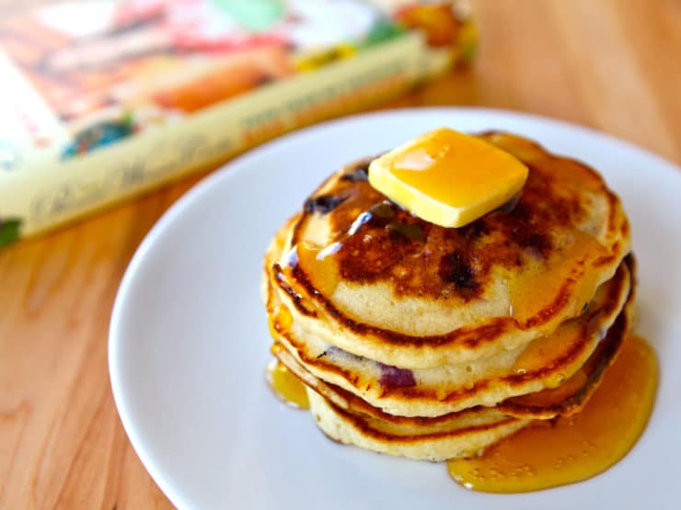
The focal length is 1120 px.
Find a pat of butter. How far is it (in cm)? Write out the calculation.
Pixel: (448, 177)
Edge pixels: (369, 174), (525, 179)
Size in pixels = sqrt((525 - 369)^2 + (179 - 174)^2) = 156 px
Actual size ≈ 4.2 cm
Distance = focal length * actual size / size in pixels = 1120 * 4.2 / 156 = 30.2 cm
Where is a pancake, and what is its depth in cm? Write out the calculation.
Pixel: (449, 309)
Edge pixels: (275, 342), (631, 273)
Size in pixels = sqrt((631 - 275)^2 + (342 - 273)^2) = 363 px
Actual size ≈ 9.5 cm
Distance = focal length * actual size / size in pixels = 1120 * 9.5 / 363 = 29.3 cm
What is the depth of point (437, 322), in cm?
28.5
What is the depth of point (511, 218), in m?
0.301
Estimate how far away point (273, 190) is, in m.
0.376
